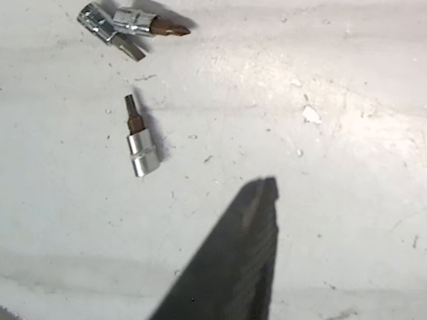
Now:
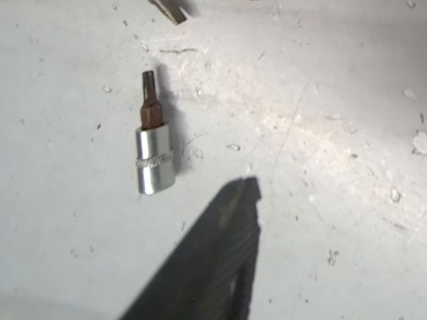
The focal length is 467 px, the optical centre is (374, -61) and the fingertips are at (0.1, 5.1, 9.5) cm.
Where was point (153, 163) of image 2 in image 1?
[140, 155]
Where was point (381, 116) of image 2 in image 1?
[279, 100]
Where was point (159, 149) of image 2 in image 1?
[143, 145]
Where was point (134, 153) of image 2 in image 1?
[128, 150]
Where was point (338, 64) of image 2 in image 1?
[246, 69]
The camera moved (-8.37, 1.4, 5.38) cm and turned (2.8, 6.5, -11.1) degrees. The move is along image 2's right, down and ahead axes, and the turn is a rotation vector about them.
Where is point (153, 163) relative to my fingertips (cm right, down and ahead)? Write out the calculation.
In image 1: (140, 155)
Lens distortion: small
Without the rotation = (140, 155) rotated by (-2.8, -6.5, 11.1) degrees = (19, 141)
Shift in x = 19 - 153 = -134 px
Pixels from centre = 19 - 374 = -355 px
Depth = (focal length * move right - pixels from centre * move ahead) / shift = (467 * (-8.37) - (-355) * 5.38) / (-134) = (-3908.79 - (-1909.9)) / (-134) = -1998.89 / (-134) = 14.9 cm
Right of the camera ~ -7.0 cm
Down from the camera ~ 6.7 cm
Offset = (right, down, depth) - fingertips = (-7.0, 6.7, 14.9) - (0.1, 5.1, 9.5) = (-7.1, 1.6, 5.4) cm
Between the fingers? no
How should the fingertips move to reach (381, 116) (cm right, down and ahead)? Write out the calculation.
In image 1: (279, 100)
Lens distortion: small
Without the rotation = (279, 100) rotated by (-2.8, -6.5, 11.1) degrees = (187, 104)
Shift in x = 187 - 381 = -194 px
Pixels from centre = 187 - 374 = -187 px
Depth = (focal length * move right - pixels from centre * move ahead) / shift = (467 * (-8.37) - (-187) * 5.38) / (-194) = (-3908.79 - (-1006.06)) / (-194) = -2902.73 / (-194) = 15.0 cm
Right of the camera ~ 0.2 cm
Down from the camera ~ 5.3 cm
Offset = (right, down, depth) - fingertips = (0.2, 5.3, 15.0) - (0.1, 5.1, 9.5) = (0.1, 0.2, 5.5) cm
Between the fingers? no
